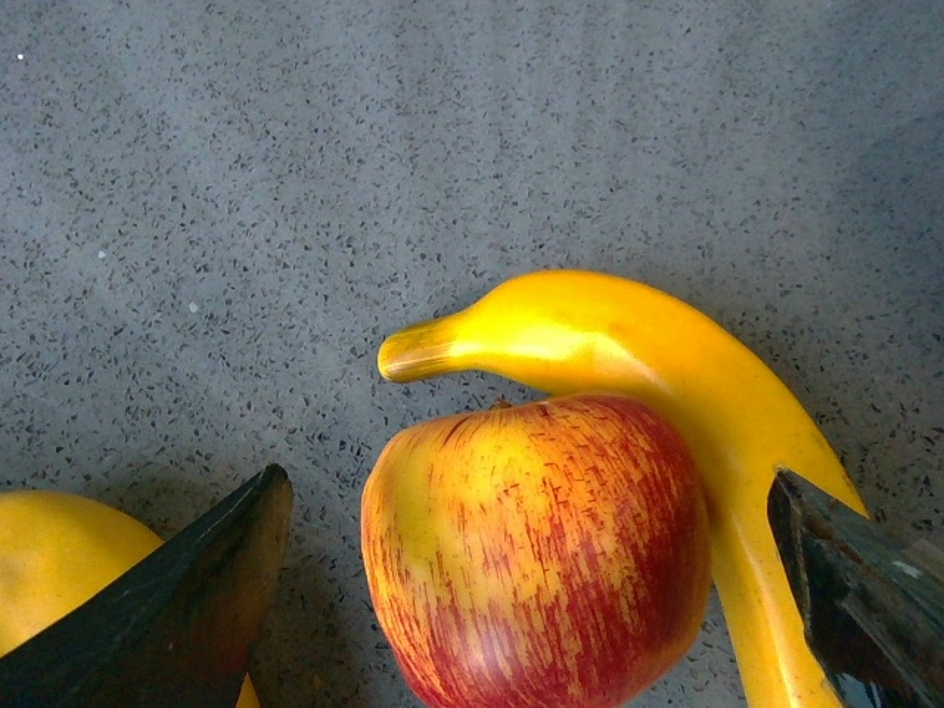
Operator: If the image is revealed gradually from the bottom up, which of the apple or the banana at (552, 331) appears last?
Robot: The banana
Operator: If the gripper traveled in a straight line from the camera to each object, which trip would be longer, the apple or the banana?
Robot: The banana
